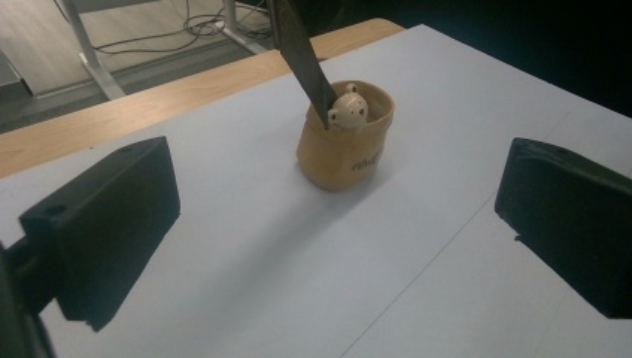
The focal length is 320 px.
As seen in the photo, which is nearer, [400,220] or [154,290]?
[154,290]

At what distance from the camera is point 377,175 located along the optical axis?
33.8cm

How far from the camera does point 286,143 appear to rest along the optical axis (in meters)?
0.356

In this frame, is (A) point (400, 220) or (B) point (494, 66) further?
(B) point (494, 66)

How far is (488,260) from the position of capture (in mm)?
282

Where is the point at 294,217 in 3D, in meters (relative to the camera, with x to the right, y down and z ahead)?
(-0.019, 0.034, 0.290)

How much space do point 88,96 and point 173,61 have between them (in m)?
0.436

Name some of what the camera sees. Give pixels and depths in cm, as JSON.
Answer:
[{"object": "cup", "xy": [346, 137], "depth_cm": 26.6}]

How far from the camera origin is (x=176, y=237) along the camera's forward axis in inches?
10.38

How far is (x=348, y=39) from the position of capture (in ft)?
1.956

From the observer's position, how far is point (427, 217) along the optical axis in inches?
12.09

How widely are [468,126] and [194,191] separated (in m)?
0.340

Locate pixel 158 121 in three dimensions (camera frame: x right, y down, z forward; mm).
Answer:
(-190, -70, 388)

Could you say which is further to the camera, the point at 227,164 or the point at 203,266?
the point at 227,164

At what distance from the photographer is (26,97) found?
4.339ft

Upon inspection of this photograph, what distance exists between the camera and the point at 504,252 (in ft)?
0.947

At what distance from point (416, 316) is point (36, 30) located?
2.302m

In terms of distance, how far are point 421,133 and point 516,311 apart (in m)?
0.215
